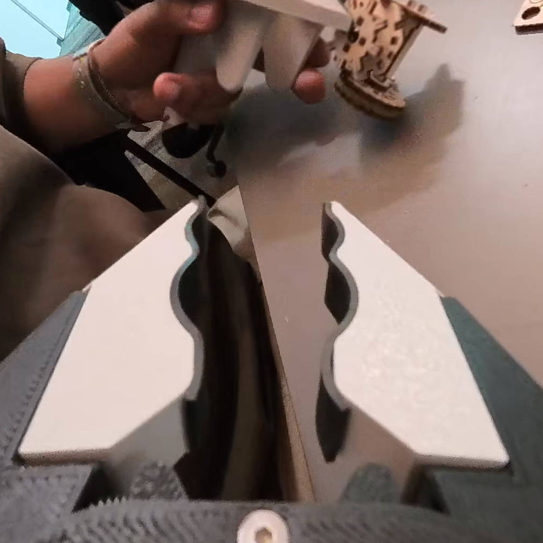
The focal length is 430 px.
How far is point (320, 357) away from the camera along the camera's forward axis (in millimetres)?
179

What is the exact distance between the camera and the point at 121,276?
9.7 cm

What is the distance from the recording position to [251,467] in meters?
0.202

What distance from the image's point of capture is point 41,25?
13.366 ft

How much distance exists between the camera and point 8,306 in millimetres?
213

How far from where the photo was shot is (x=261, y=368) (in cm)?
20.6

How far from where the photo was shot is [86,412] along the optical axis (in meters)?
0.069

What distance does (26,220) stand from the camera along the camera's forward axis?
0.261 metres

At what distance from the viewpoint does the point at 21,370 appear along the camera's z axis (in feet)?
0.249
